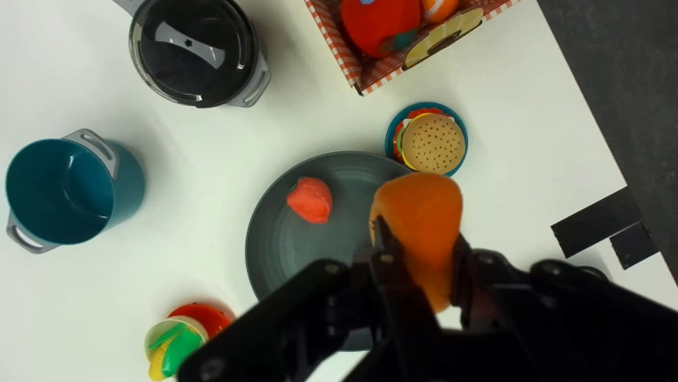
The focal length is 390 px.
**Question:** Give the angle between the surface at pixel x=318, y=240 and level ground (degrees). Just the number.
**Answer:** 3

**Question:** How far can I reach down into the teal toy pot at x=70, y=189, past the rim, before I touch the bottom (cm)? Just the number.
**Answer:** 7.6

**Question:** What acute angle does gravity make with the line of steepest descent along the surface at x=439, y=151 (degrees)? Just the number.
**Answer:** 83

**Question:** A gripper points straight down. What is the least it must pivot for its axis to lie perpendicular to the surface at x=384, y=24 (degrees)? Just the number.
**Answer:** 29

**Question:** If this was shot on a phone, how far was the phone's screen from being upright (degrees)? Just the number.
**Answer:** 79

